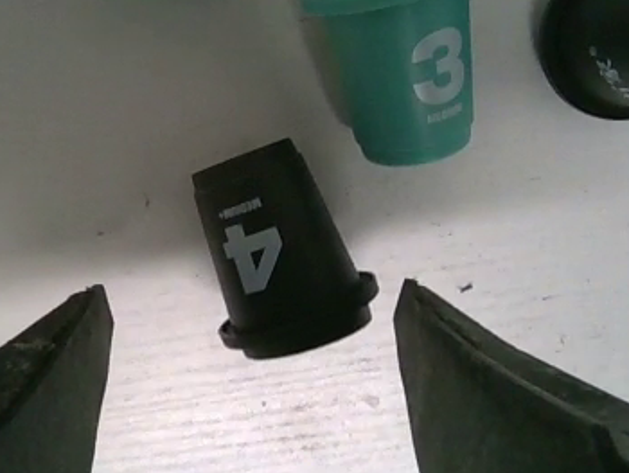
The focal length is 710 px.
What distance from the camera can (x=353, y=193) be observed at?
0.570ft

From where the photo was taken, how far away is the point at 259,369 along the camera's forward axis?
0.183 meters

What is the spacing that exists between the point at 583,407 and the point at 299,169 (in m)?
0.078

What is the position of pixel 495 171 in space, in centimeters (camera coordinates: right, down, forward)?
(4.3, -1.6, 17.8)

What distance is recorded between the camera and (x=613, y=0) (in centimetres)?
14.7

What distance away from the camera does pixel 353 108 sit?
0.152m

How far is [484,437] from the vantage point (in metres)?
0.098

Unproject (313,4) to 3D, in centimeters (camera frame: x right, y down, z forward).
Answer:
(0.0, -4.6, 13.8)

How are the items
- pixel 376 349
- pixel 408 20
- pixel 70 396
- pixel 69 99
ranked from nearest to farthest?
pixel 70 396, pixel 408 20, pixel 69 99, pixel 376 349

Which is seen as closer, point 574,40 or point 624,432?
point 624,432

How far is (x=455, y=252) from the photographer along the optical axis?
18.2 cm

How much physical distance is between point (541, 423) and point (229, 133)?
0.341 feet

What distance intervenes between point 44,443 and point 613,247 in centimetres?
14.7

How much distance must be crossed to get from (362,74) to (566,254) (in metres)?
0.078

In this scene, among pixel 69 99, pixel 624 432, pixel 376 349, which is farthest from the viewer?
pixel 376 349

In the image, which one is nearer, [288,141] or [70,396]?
[70,396]

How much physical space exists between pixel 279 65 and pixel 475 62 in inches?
1.81

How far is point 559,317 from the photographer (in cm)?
19.2

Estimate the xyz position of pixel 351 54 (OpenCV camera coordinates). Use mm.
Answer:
(7, -36, 141)

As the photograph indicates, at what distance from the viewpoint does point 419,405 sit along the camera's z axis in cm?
12.9

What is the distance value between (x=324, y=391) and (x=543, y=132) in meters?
0.084

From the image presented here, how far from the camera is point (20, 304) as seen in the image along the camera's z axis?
16.8 cm

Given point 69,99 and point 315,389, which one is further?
point 315,389
